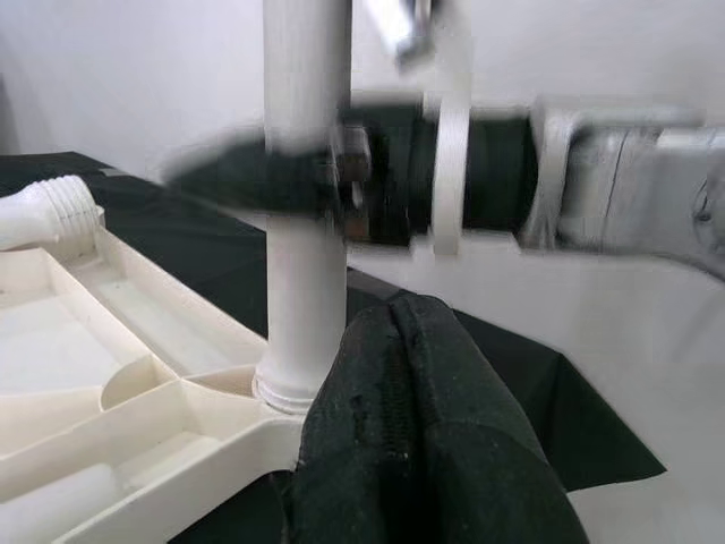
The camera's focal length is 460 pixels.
[request] Along the viewing direction, how far away is point 554,366? Roughly is fine. Tell me briefly.
[reply] The distance between the lens and point 554,366 is 38 centimeters.
[request] I need the actual distance from the corner socket located at 289,391 to point 92,215, not the on-screen one. Roughly is fine. Tell me briefly.
[reply] Measured point to point, the corner socket located at 289,391 and point 92,215 are 27 centimeters apart.
[request] Depth of point 92,215 minus depth of point 341,69? Roughly is fine. Tell me briefly.
[reply] The additional distance from the camera to point 92,215, beyond point 341,69, is 21 centimeters.
[request] Point 141,415 is how far from the camera? Roughly is fine. Tell me briefly.
[reply] The distance from the camera to point 141,415 is 23 centimeters.
[request] What's the additional depth of point 205,526 compared with point 545,246? Roughly is fine. Tell me briefly.
[reply] Point 205,526 is farther from the camera than point 545,246 by 5 centimeters.
